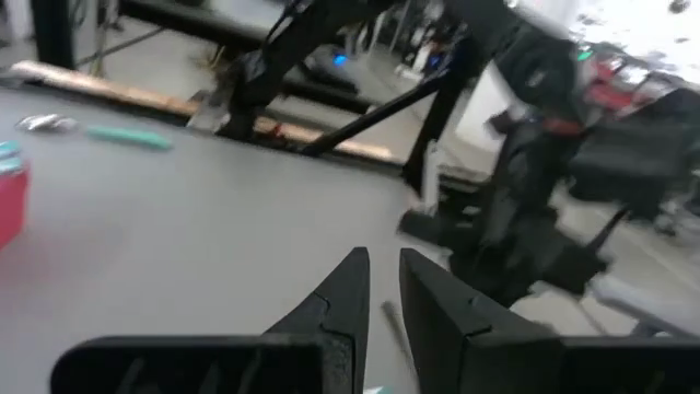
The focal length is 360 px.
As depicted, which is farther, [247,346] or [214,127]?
[214,127]

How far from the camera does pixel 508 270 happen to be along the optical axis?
300mm

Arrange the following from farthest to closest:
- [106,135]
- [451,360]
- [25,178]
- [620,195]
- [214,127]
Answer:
1. [214,127]
2. [106,135]
3. [25,178]
4. [620,195]
5. [451,360]

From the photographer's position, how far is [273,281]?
39.5 cm

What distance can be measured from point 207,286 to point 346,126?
1.367ft

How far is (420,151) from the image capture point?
0.724m

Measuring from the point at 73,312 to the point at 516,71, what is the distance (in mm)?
420

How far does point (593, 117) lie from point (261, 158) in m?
0.500

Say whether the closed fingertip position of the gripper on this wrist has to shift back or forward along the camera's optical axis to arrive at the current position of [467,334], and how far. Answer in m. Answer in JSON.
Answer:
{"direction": "back", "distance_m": 0.050}

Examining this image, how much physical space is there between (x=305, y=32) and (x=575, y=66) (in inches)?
13.70

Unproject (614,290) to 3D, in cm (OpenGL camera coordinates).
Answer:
(42.3, -14.7, -56.8)

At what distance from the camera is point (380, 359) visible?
0.354 meters

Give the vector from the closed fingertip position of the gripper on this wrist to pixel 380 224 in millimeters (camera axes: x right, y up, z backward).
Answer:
(33, -21, -463)

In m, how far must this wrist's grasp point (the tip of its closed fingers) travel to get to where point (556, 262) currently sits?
0.221

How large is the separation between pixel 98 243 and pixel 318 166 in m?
0.386

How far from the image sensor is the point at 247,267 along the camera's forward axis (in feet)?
1.316

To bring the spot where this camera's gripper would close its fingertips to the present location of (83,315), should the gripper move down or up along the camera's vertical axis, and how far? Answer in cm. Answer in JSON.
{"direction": "down", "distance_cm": 7.8}

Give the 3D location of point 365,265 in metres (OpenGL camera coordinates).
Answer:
(0.003, -0.016, -0.089)

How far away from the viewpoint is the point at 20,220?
1.117ft

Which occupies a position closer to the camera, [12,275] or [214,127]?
[12,275]

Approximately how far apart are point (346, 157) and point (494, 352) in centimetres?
69.9

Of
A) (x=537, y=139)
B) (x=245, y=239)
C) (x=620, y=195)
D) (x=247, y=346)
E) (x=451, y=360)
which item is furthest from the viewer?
(x=245, y=239)

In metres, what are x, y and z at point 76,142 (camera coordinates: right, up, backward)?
(-0.391, 0.081, -0.495)

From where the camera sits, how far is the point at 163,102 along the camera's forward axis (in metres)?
0.677

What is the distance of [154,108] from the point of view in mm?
647

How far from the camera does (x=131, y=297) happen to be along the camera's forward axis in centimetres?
32.4
